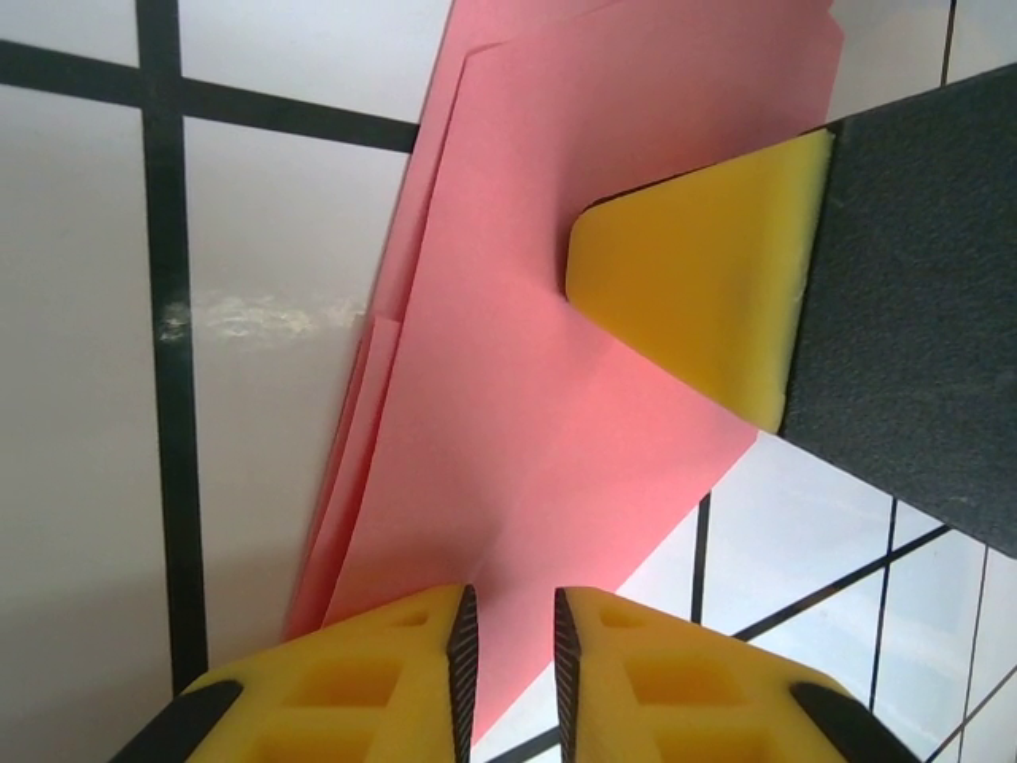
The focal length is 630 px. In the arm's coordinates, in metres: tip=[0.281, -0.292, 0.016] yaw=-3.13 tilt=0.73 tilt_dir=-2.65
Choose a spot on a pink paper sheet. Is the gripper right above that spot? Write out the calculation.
Pink paper sheet: at (542, 453)
Where the gripper would land: (482, 594)
Offset right in the picture ~ 0.012 m
Offset up in the picture ~ 0.021 m
Picture right, in the arm's axes = (cos(yaw), sin(yaw)) = (cos(-3.13), sin(-3.13)) = (-1.000, -0.012)
Picture up, in the arm's axes = (-sin(yaw), cos(yaw)) = (0.012, -1.000)
Move = offset right * picture right + offset up * picture up = 0.012 * (-1.000, -0.012) + 0.021 * (0.012, -1.000) = (-0.012, -0.021) m
New position = tip + move = (0.281, -0.292) + (-0.012, -0.021) = (0.269, -0.313) m
Distance to move = sqrt((-0.012)**2 + (-0.021)**2) = 0.024 m
Lined up (within 0.02 m)? 0.024 >= 0.02, so no
